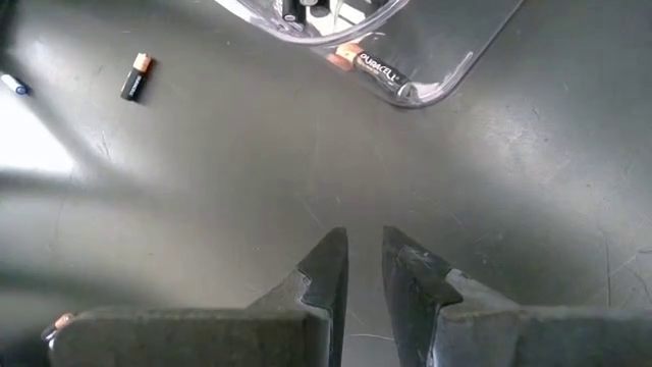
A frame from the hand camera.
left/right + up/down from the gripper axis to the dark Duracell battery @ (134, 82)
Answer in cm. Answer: left: 18.5 cm and up: 3.9 cm
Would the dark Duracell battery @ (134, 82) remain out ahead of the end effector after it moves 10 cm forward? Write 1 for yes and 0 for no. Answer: 1
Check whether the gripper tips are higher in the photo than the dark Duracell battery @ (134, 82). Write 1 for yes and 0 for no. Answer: 0
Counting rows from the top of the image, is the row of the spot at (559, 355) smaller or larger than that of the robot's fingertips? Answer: larger
